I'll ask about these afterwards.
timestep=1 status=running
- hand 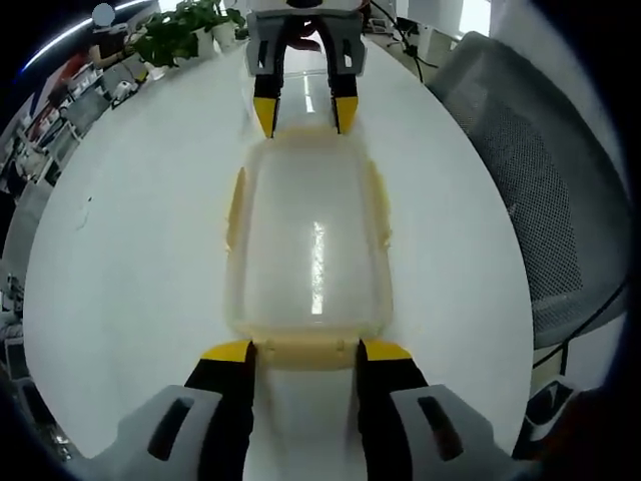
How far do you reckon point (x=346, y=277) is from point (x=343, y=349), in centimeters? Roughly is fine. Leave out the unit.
5
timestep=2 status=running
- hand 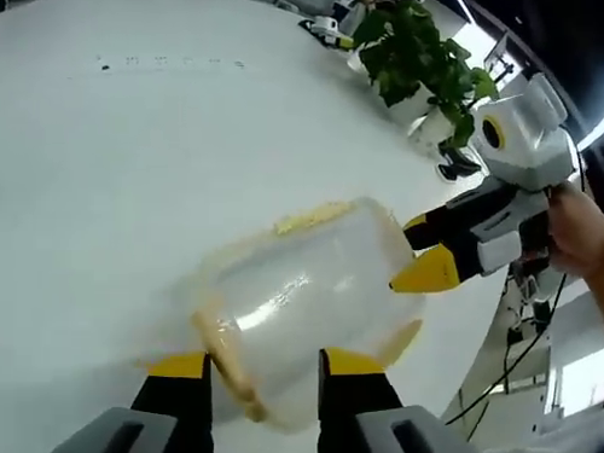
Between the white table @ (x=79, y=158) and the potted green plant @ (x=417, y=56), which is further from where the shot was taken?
potted green plant
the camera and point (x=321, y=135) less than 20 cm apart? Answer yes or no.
no
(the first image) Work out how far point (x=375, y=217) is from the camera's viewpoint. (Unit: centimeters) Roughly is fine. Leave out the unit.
16
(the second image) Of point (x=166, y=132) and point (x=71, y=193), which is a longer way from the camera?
point (x=166, y=132)
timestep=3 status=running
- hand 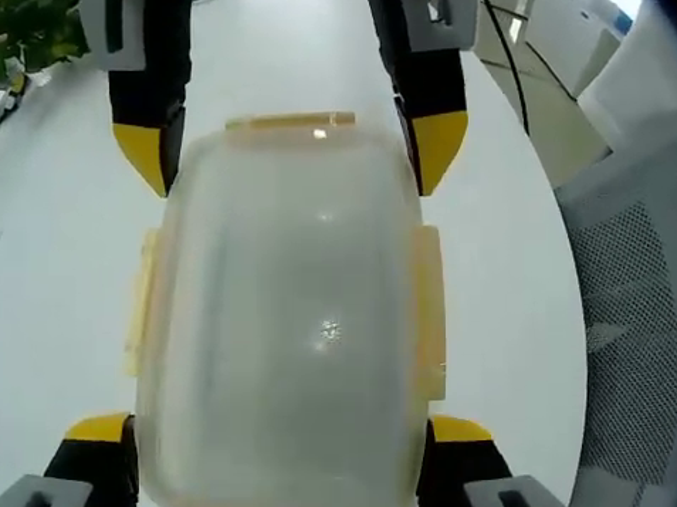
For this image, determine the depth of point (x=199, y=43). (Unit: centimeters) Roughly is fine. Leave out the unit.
30
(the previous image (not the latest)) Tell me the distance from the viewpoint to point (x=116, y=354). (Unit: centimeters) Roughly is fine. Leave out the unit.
12
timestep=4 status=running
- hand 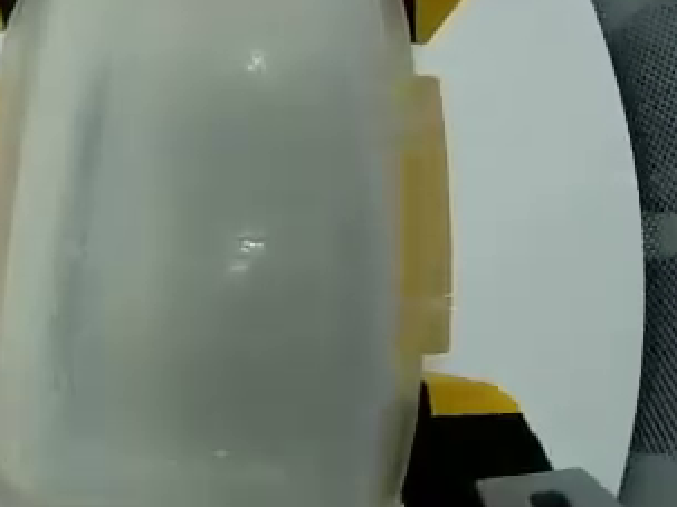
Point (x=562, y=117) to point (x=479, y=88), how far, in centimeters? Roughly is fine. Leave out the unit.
4
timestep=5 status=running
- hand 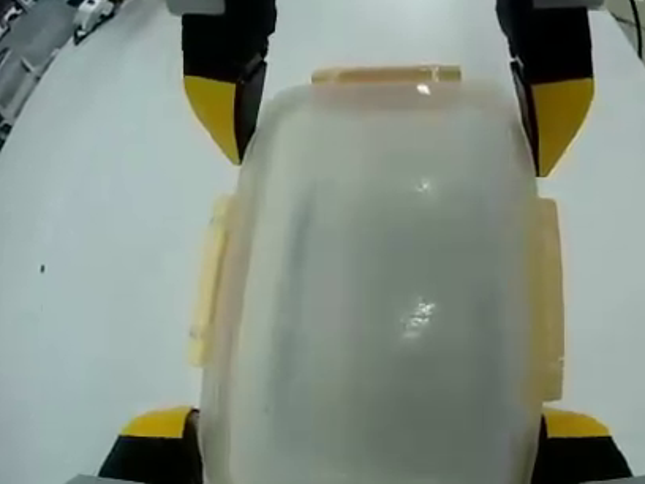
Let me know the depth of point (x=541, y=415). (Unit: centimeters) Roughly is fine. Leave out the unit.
8
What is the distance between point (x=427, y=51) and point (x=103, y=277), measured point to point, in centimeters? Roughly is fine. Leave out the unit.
31
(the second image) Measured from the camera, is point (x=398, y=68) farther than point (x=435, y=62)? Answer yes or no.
yes
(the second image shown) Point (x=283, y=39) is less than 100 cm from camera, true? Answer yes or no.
yes
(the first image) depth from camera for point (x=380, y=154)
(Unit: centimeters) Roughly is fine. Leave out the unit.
19
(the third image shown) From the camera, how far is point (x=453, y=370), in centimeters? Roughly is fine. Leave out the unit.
16
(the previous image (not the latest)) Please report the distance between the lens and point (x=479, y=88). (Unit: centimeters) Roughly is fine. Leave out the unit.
19
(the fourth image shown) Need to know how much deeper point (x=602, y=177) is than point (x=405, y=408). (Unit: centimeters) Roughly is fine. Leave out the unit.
8
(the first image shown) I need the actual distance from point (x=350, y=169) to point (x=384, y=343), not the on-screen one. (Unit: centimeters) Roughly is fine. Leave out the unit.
14
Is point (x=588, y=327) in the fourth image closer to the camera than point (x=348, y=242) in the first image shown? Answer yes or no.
no
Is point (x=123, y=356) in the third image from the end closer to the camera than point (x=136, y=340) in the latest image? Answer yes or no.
yes
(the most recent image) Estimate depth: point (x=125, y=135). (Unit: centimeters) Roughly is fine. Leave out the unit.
29
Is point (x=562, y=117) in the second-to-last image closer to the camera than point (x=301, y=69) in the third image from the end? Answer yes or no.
yes
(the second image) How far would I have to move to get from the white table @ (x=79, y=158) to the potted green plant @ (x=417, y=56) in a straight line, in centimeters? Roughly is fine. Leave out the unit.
56
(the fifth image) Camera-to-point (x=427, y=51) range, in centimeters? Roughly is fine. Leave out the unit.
22
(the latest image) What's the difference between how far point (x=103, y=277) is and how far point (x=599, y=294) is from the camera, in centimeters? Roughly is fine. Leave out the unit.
11
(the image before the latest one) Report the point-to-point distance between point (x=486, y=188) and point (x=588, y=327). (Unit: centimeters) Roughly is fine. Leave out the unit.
8
